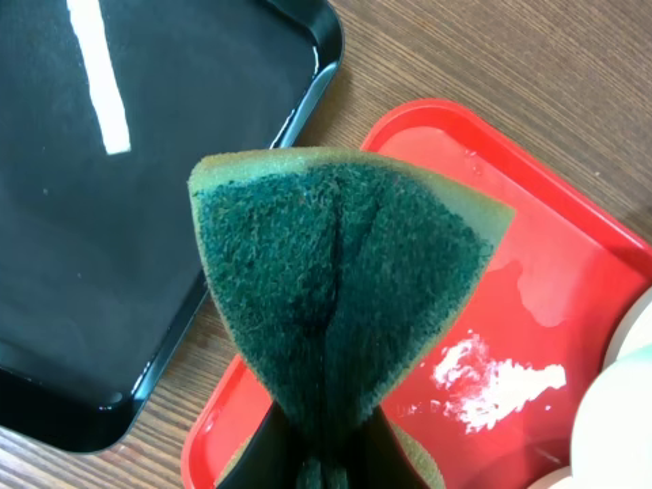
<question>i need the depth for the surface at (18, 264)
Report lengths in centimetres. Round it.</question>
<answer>Estimated at 25 cm.</answer>
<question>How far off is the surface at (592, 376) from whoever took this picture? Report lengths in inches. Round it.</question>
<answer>It's 13 in away.</answer>
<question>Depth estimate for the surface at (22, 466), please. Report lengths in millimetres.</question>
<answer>It's about 269 mm away.</answer>
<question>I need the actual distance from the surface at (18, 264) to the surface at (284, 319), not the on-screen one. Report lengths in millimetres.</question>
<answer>~243 mm</answer>
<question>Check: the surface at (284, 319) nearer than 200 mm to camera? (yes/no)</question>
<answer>yes</answer>
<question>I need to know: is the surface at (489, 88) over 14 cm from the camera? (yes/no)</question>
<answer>yes</answer>
